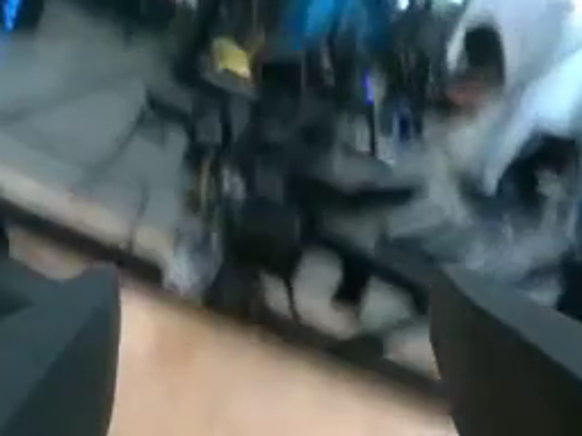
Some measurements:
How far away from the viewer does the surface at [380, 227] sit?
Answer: 48.3 in or so.
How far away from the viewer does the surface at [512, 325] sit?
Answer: 3.4 in or so.
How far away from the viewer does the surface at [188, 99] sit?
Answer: 53.0 in or so.
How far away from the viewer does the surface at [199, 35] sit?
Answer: 53.5 in or so.
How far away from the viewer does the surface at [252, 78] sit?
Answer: 51.9 in or so.
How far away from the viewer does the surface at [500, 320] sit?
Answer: 3.5 in or so.
